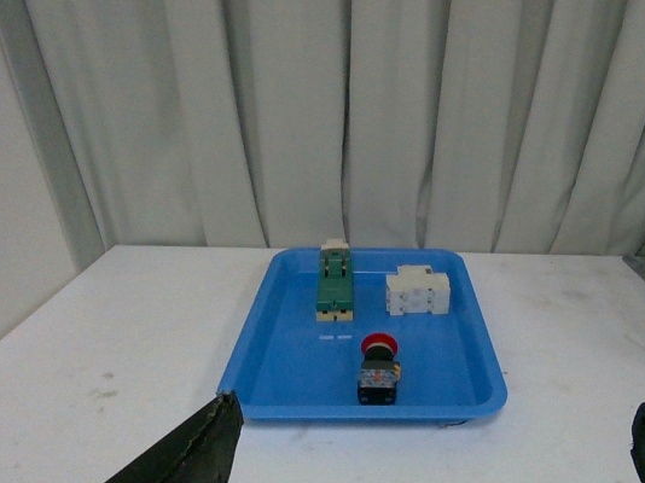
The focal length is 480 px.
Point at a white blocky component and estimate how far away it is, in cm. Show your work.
Location: (416, 290)
Edge pixels: (387, 290), (449, 290)
Size in the image = 449 - 387 = 62 px
Actual size ≈ 7.7 cm
Depth = focal length * actual size / size in the image = 480 * 7.7 / 62 = 59.6 cm
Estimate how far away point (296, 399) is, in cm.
46.8
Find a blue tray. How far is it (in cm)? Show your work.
Location: (292, 367)
Edge pixels: (240, 335), (487, 335)
Size in the image = 487 - 240 = 247 px
Actual size ≈ 25.9 cm
Depth = focal length * actual size / size in the image = 480 * 25.9 / 247 = 50.3 cm
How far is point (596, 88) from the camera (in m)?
0.61
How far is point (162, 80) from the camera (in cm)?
60.5
